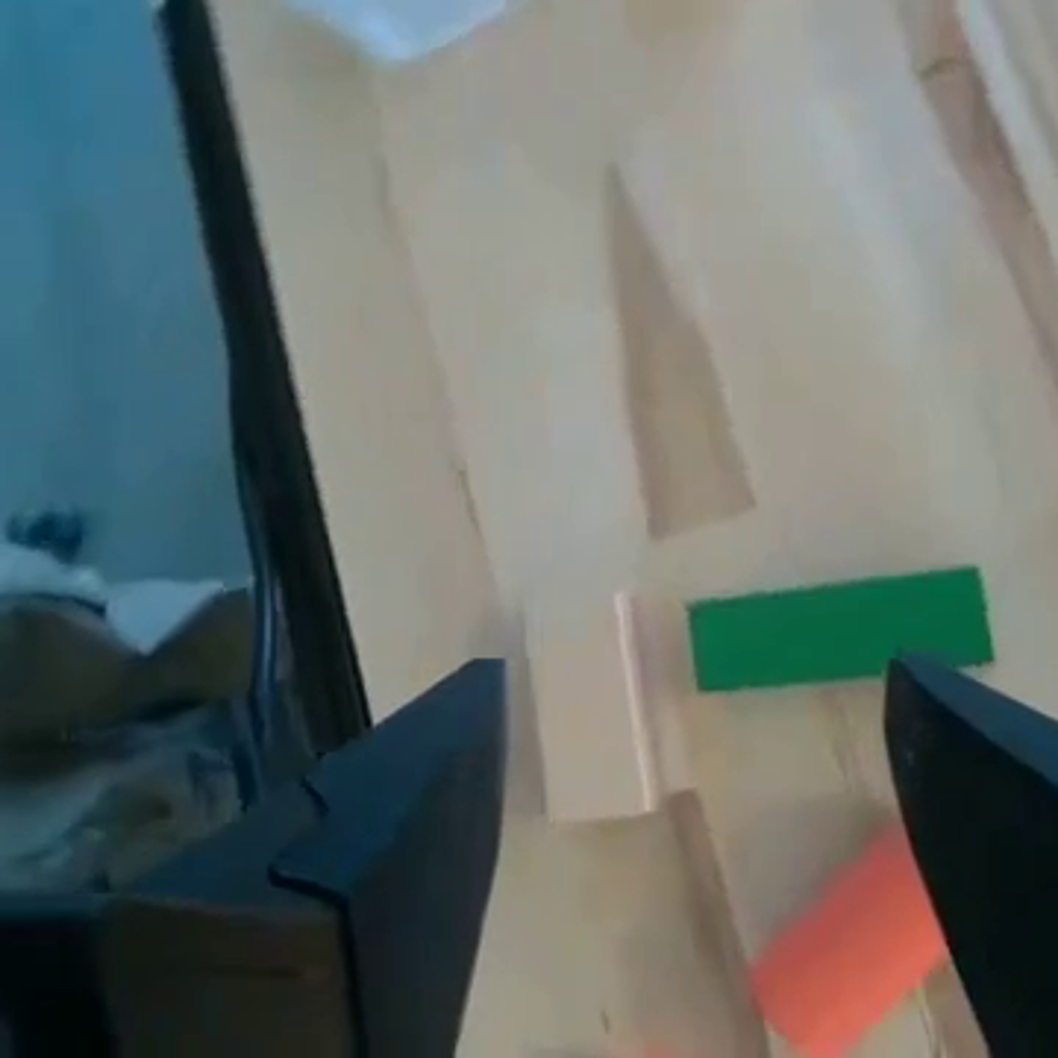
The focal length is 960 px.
[request] Which is nearer to the camera, would you say: the red-orange cylinder or the tan block? Answer in a sentence.
[reply] Of the red-orange cylinder and the tan block, the one in front from the camera's view is the red-orange cylinder.
[request] Would the green bar make it through a 5 cm-wide passage? (Y/N)
[reply] Y
[request] What's the straight distance from the green bar seen at (839, 630) over to the tan block seen at (592, 706) (cm)? Answer in a sentence.
[reply] The estimated distance from the tan block to the green bar is 7 cm.
